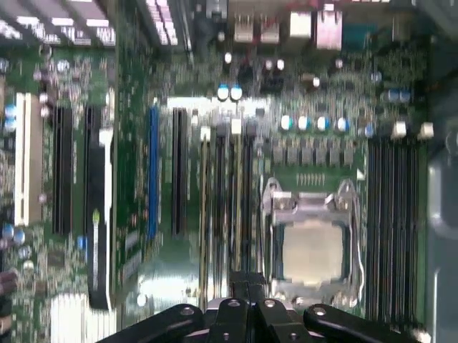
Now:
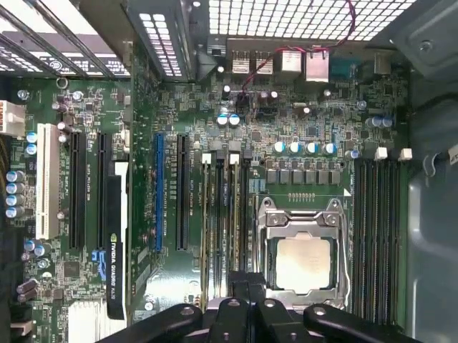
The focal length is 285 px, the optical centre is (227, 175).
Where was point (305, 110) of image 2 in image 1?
[315, 83]
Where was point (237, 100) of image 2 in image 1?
[240, 71]
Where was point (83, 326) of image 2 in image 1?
[67, 322]
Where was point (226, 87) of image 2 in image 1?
[227, 56]
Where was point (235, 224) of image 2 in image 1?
[237, 209]
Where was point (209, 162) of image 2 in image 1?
[208, 139]
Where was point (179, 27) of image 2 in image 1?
out of view
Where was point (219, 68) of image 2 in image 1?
[219, 35]
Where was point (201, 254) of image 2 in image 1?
[199, 242]
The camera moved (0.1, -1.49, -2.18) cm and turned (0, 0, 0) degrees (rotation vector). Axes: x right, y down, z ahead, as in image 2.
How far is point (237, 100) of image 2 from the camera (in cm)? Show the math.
Match in image 1: (240, 71)
Lens distortion: small
Corrected for the turn = (240, 71) rotated by (0, 0, 0) degrees = (240, 71)
Parallax in y = 71 - 100 = -29 px
Pixels from centre = 71 - 175 = -104 px
Depth = (focal length · move down - pixels from centre · move ahead) / parallax = (285 · (-1.49) - (-104) · (-2.18)) / (-29) = (-424.65 - 226.72) / (-29) = -651.37 / (-29) = 22.5 cm
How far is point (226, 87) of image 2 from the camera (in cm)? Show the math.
Match in image 1: (227, 56)
Lens distortion: small
Corrected for the turn = (227, 56) rotated by (0, 0, 0) degrees = (227, 56)
Parallax in y = 56 - 87 = -31 px
Pixels from centre = 56 - 175 = -119 px
Depth = (focal length · move down - pixels from centre · move ahead) / parallax = (285 · (-1.49) - (-119) · (-2.18)) / (-31) = (-424.65 - 259.42) / (-31) = -684.07 / (-31) = 22.1 cm
